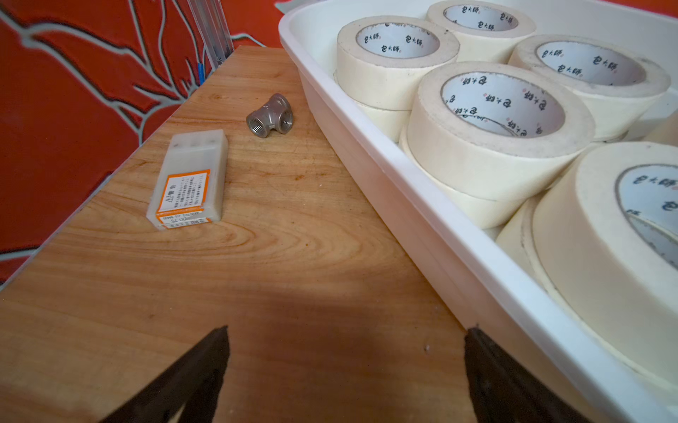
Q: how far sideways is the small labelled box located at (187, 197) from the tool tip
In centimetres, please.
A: Just about 12.2 centimetres left.
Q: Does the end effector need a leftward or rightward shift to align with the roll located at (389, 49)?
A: Right, no doubt.
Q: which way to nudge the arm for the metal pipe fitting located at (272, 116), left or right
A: Left, judging by the image.
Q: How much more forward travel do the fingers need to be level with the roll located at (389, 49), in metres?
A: Approximately 0.229 metres.
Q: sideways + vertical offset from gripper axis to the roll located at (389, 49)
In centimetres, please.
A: Aligning the claw with the roll located at (389, 49) in the gripper's frame takes 5.0 centimetres right and 11.2 centimetres up.
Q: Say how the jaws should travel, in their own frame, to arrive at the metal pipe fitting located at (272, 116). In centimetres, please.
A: You'd move 7.2 centimetres left, 5.3 centimetres up and 19.6 centimetres forward.
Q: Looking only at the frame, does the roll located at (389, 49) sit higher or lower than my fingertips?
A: The roll located at (389, 49) is higher in the frame.
